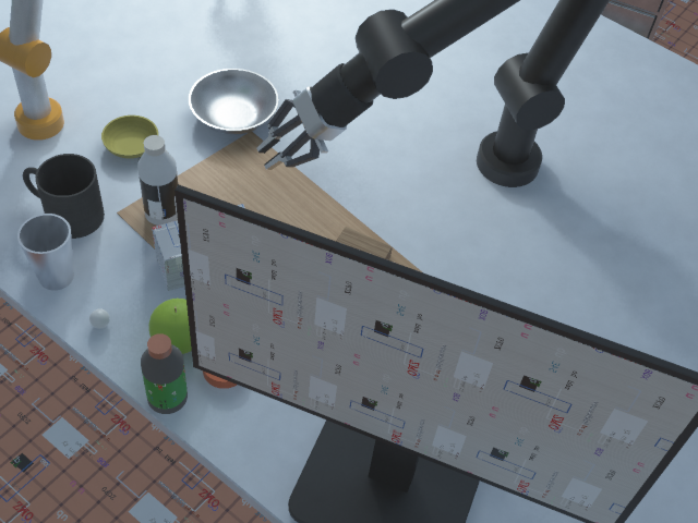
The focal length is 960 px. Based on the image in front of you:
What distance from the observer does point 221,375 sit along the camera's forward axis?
46.56 inches

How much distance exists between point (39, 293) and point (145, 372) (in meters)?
0.28

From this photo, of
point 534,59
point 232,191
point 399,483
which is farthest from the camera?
point 232,191

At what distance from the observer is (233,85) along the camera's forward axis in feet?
5.51

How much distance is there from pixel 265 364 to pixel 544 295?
53.6cm

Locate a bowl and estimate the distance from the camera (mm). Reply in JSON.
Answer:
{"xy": [233, 100], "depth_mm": 1673}

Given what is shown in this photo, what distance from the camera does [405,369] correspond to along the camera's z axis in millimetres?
1013

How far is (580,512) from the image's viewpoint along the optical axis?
1.09 m

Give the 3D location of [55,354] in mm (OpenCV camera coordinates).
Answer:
(-719, 228, 2357)

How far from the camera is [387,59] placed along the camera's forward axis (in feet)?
4.08

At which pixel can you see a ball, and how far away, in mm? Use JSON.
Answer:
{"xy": [99, 318], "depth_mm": 1359}

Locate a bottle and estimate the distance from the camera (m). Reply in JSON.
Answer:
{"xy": [164, 375], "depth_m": 1.229}

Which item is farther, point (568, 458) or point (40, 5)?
point (40, 5)

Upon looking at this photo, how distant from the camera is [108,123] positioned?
1.59m

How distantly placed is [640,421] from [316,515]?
0.47m

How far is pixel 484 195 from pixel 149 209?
542mm

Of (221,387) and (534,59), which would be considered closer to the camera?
(221,387)

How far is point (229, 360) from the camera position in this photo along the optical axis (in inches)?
45.08

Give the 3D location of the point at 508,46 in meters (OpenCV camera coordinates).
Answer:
(0.303, -0.408, 1.826)

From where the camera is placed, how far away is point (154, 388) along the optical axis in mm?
1252
